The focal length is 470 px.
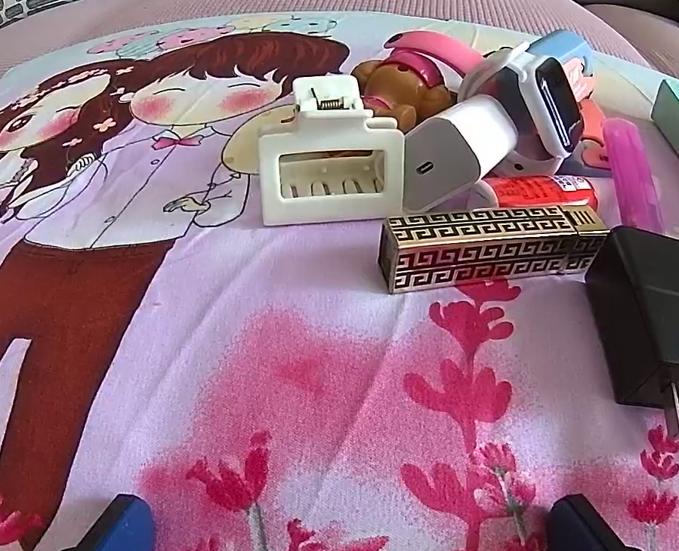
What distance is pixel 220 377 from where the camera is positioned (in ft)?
0.409

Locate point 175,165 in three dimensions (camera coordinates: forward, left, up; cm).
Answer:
(20.7, 7.6, 5.4)

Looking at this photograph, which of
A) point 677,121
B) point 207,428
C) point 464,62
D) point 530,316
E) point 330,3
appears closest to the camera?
point 207,428

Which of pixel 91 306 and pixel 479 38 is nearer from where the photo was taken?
pixel 91 306

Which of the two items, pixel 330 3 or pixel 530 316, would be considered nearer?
pixel 530 316

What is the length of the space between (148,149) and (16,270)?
0.092m

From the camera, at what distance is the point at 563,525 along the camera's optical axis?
0.284 ft

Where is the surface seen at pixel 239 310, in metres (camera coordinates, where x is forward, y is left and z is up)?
(0.141, 0.031, -0.010)

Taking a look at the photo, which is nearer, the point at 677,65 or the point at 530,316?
the point at 530,316

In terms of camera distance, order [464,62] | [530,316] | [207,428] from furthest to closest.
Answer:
[464,62]
[530,316]
[207,428]

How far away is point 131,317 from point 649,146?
284 mm

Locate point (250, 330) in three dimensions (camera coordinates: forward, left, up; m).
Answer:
(0.136, 0.027, -0.016)

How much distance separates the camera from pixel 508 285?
149 millimetres

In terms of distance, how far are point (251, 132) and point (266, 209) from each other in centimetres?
7.9

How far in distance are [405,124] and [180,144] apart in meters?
0.114

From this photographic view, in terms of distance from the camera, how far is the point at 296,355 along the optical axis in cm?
13.0

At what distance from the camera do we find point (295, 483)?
103 millimetres

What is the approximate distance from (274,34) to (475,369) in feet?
0.999

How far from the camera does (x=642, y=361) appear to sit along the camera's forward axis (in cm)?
11.0

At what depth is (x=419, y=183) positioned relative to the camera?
0.168 meters

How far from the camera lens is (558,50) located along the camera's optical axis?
0.605 feet

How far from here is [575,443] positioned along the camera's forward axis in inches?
4.29

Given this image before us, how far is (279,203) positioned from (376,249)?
0.125 feet
